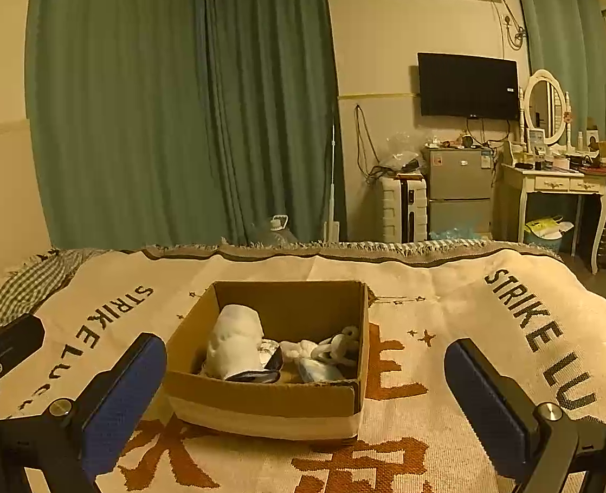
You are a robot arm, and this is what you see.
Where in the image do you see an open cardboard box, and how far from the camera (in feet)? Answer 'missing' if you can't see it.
(264, 400), 1 ft
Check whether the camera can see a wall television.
Yes.
